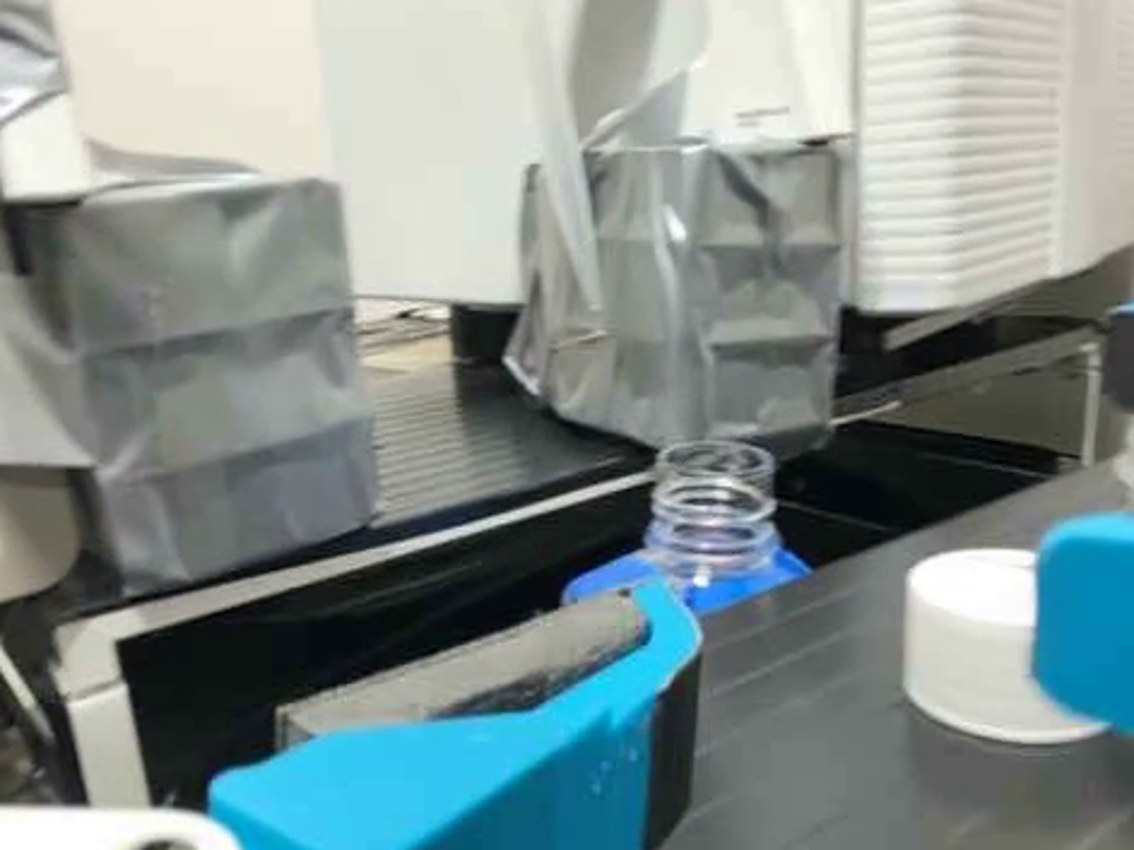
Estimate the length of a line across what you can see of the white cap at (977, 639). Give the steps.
True size ≈ 4.1 cm
Endpoints: (942, 556), (1021, 742)
Apparent size = sqrt((1021 - 942)^2 + (742 - 556)^2) = 202 px
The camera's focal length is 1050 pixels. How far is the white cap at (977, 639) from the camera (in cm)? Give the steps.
Depth = focal length * true size / apparent size = 1050 * 4.1 / 202 = 21.3 cm
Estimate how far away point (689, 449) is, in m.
0.332
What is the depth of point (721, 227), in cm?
38.6
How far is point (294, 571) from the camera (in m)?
0.337
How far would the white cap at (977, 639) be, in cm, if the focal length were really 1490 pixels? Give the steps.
Depth = focal length * true size / apparent size = 1490 * 4.1 / 202 = 30.2 cm
